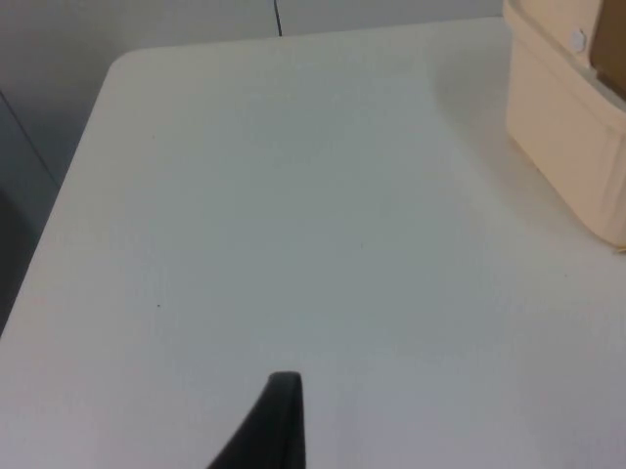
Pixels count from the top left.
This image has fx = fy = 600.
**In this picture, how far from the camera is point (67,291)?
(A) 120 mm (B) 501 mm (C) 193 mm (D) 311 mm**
(B) 501 mm

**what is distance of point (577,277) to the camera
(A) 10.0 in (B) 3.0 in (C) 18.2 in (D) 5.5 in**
(C) 18.2 in

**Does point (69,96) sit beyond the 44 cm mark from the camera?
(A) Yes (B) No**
(A) Yes

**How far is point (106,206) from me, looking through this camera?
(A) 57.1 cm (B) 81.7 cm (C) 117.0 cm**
(A) 57.1 cm

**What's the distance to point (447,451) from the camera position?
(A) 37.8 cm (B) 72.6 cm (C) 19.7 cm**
(A) 37.8 cm

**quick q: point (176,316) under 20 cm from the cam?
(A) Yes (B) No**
(B) No

